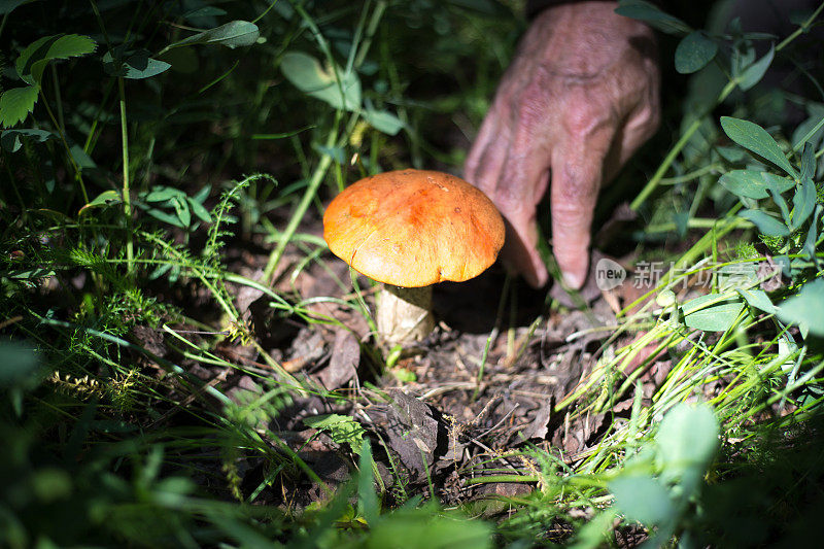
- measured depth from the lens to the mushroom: 27 centimetres
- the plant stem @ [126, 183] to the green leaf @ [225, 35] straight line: 9 centimetres
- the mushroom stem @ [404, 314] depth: 33 centimetres
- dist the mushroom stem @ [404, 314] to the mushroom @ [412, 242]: 8 centimetres
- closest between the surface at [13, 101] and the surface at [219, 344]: The surface at [13, 101]
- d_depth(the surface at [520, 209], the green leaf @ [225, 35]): 7 centimetres
